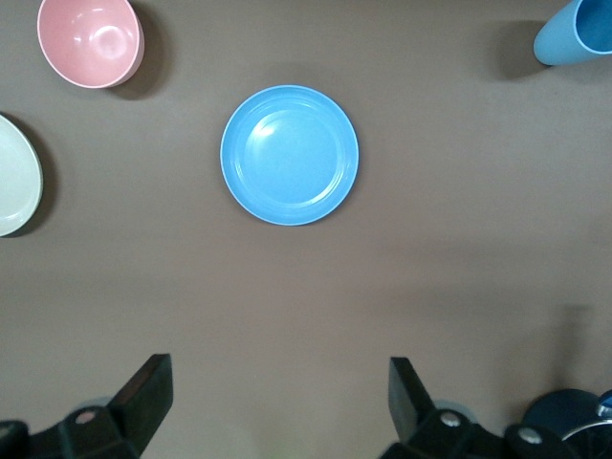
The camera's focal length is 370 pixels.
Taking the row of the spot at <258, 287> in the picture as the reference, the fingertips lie below it.
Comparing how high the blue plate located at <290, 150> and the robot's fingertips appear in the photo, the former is higher.
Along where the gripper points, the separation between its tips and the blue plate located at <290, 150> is 15.8 in.
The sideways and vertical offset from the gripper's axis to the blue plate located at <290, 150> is 0.5 in to the left and 5.2 in up.
